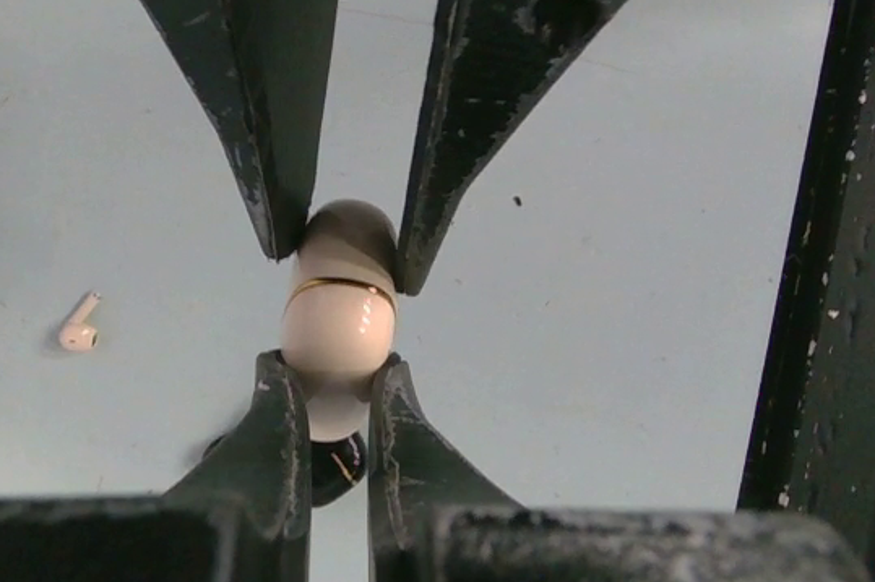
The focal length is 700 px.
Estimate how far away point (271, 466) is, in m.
0.09
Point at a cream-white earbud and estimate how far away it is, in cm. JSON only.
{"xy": [343, 305], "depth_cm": 13.2}
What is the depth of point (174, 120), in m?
0.38
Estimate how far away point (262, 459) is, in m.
0.09
